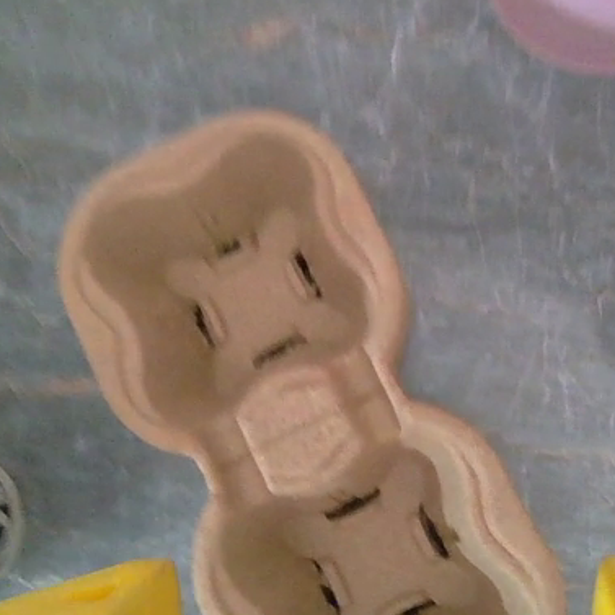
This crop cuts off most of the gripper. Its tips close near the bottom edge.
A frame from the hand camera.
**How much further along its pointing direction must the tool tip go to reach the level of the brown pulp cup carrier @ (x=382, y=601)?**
Approximately 101 millimeters.

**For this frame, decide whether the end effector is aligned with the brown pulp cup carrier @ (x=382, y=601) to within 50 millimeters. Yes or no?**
No.

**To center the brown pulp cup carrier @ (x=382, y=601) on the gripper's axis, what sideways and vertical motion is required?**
1 millimeter to the left and 114 millimeters down.

